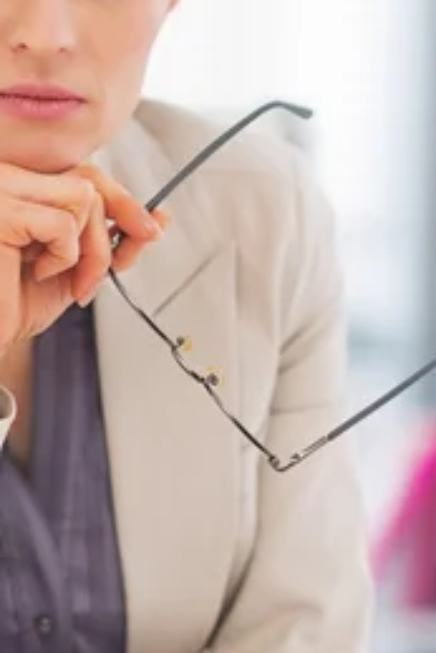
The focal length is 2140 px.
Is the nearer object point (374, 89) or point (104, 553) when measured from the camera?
point (104, 553)

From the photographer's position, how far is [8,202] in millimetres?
1109

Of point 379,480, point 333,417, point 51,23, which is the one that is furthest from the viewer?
point 379,480

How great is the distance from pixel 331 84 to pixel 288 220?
207cm

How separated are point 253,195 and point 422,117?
2.05m

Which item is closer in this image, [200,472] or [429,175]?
[200,472]

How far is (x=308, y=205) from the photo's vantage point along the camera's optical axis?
139cm

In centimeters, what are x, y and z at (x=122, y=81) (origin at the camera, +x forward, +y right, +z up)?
(118, -5, 13)

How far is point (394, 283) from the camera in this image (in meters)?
3.46

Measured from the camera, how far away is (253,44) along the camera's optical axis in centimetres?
332

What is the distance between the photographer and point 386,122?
3.44 metres

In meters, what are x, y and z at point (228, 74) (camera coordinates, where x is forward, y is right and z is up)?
(3.30, 0.02, 0.39)

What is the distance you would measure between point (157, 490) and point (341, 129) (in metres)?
2.20

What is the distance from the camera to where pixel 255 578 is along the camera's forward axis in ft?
4.24

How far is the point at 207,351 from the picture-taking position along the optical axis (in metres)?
1.31

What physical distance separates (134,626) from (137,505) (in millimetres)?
72

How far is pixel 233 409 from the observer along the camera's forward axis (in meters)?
1.31

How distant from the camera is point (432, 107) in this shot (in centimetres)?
338

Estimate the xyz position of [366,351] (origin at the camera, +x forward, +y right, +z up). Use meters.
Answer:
(3.44, 0.24, -0.04)

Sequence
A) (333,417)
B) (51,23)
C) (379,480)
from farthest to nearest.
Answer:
1. (379,480)
2. (333,417)
3. (51,23)

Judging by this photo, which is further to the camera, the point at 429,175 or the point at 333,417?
the point at 429,175

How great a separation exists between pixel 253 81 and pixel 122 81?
2155 millimetres

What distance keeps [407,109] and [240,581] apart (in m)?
2.17
